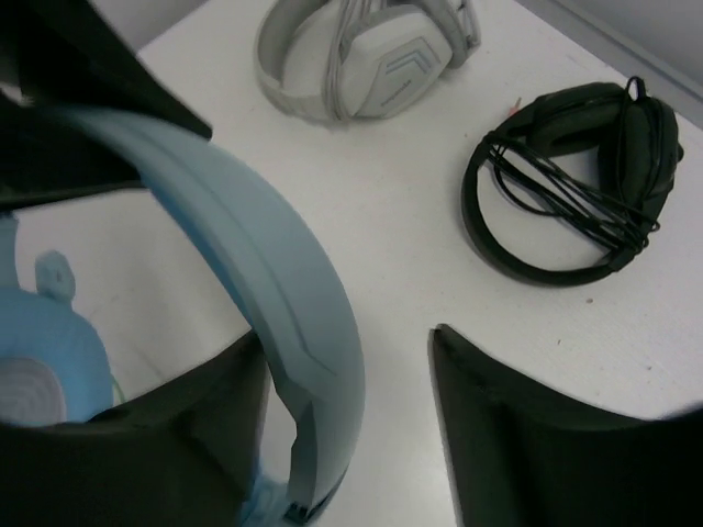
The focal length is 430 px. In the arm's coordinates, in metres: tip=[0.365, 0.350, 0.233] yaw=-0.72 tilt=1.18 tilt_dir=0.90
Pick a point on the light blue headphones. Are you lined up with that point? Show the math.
Light blue headphones: pixel (269, 262)
Going straight down, the gripper lands at: (351, 334)
Error right in the image: about -0.016 m
Error up in the image: about 0.012 m
Image right, in the arm's axes = (cos(yaw), sin(yaw)) = (cos(-0.72), sin(-0.72)) = (0.752, -0.659)
Image up, in the arm's axes = (-sin(yaw), cos(yaw)) = (0.659, 0.752)
Move = error right * image right + error up * image up = -0.016 * (0.752, -0.659) + 0.012 * (0.659, 0.752) = (-0.004, 0.020) m
Target = tip + move = (0.365, 0.350) + (-0.004, 0.020) = (0.361, 0.370) m
Distance to move = sqrt((-0.004)^2 + 0.020^2) = 0.02040 m
Lined up (within 0.02 m)? 0.02040 >= 0.02, so no
